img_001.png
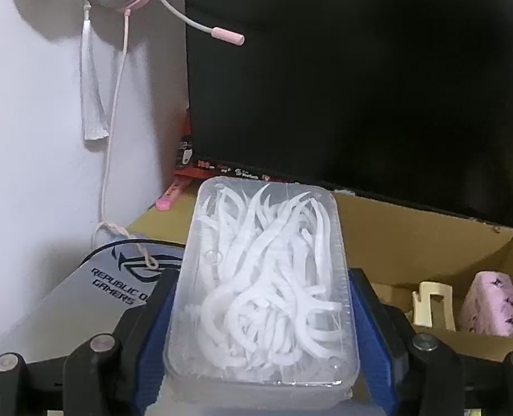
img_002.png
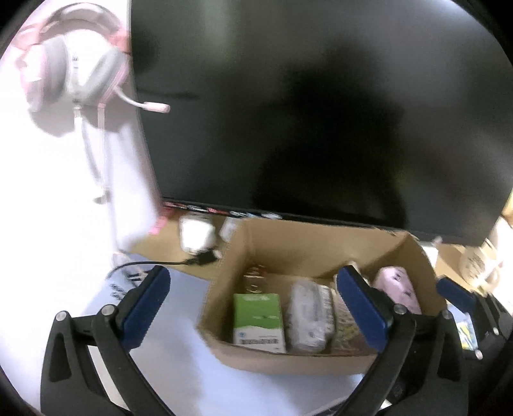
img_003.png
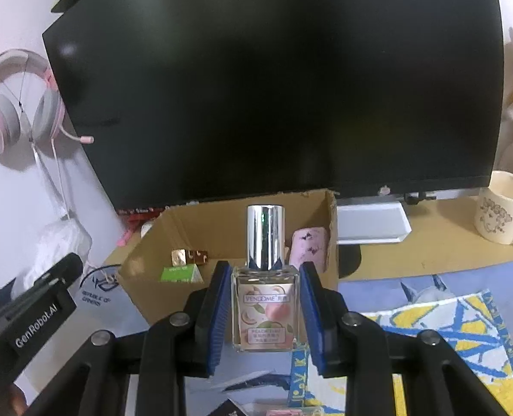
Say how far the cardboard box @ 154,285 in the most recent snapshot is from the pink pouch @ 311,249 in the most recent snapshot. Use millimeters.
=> 164
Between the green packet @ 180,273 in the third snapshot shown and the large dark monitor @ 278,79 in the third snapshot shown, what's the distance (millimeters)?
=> 257
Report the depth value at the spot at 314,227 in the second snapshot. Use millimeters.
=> 224
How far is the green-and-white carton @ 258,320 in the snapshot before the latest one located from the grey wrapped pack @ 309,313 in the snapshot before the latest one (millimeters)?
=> 53
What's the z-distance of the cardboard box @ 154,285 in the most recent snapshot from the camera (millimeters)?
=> 232
